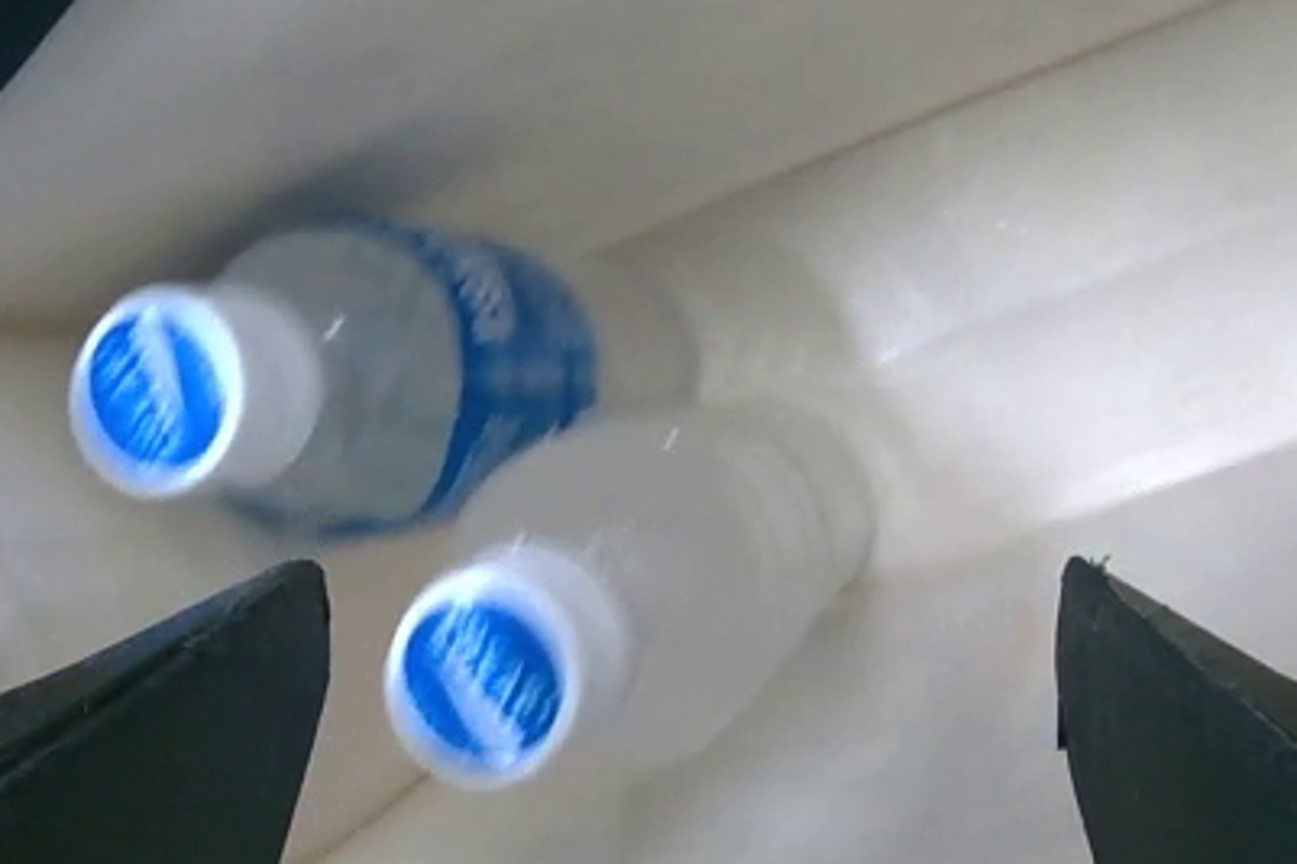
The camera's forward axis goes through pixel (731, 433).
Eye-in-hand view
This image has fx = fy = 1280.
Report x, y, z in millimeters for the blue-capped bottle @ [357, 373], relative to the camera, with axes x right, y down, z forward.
(-63, -10, 216)
